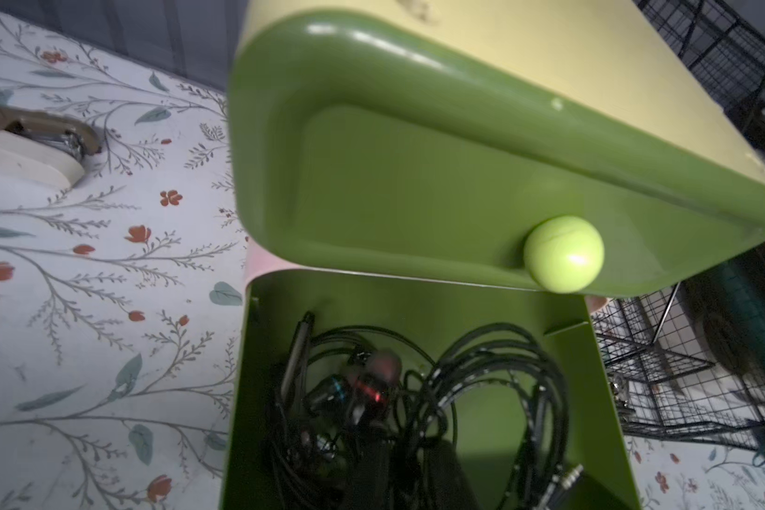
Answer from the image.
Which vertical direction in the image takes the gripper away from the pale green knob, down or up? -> Down.
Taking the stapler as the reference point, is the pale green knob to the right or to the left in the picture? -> Right.
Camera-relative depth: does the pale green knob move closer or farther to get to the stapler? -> Farther.
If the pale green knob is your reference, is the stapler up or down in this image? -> Up.
